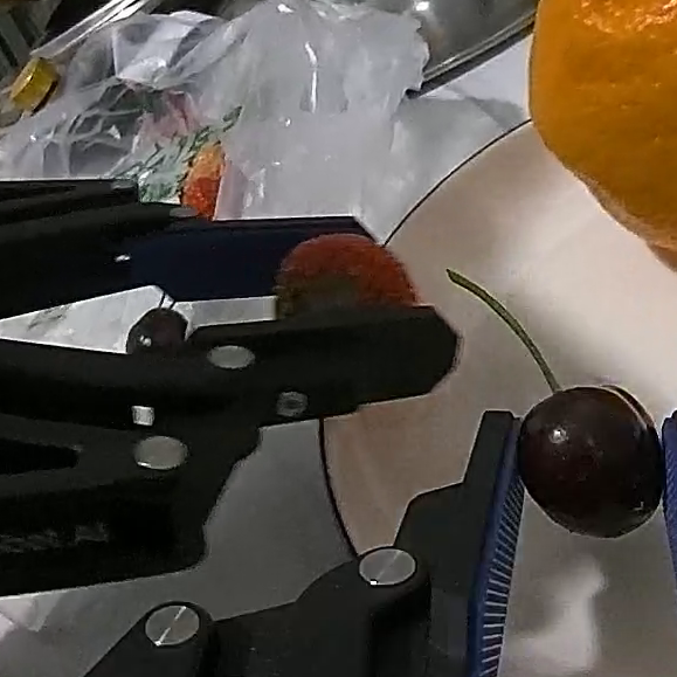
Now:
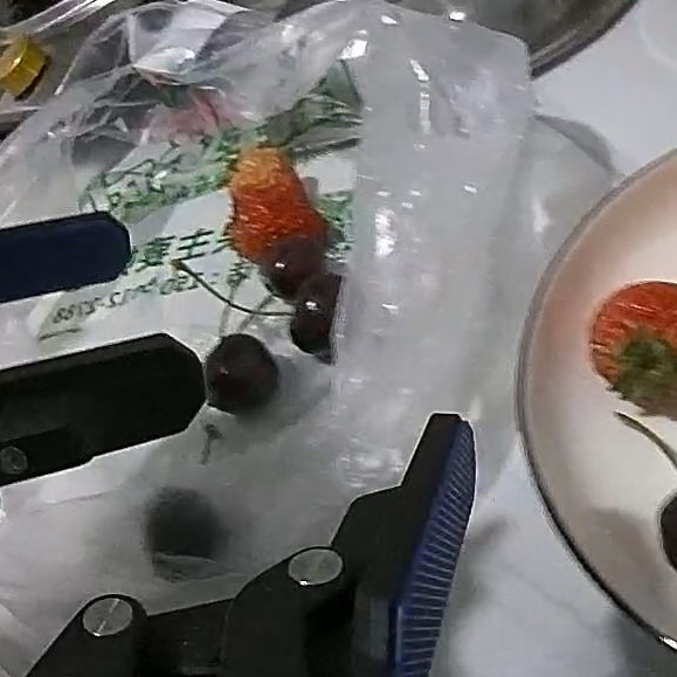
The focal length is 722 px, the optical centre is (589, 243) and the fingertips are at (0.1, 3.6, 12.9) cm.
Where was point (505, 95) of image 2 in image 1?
[378, 70]
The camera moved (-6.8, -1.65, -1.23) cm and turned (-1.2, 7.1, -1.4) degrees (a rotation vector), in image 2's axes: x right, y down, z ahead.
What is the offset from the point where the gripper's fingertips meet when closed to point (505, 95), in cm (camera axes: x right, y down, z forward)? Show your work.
Same point in image 1: (378, 70)
Lens distortion: noticeable, but triangulation still works here
With the camera's turn undone = (378, 70) rotated by (1.2, -7.1, 1.4) degrees = (280, 39)
Shift in x = 280 - 505 = -225 px
Pixels from centre = 280 - 589 = -309 px
Depth = (focal length · move right - pixels from centre · move ahead) / shift = (722 · (-6.8) - (-309) · (-1.23)) / (-225) = (-4909.6 - 380.07) / (-225) = -5289.67 / (-225) = 23.5 cm
Right of the camera = (x - centre x) · depth / focal length = (505 - 589) · 23.5 / 722 = -2.7 cm
Down from the camera = (y - centre y) · depth / focal length = (95 - 243) · 23.5 / 722 = -4.8 cm
Offset = (right, down, depth) - fingertips = (-2.7, -4.8, 23.5) - (0.1, 3.6, 12.9) = (-2.8, -8.4, 10.6) cm
If I closed now, would that point be between the fingertips? no
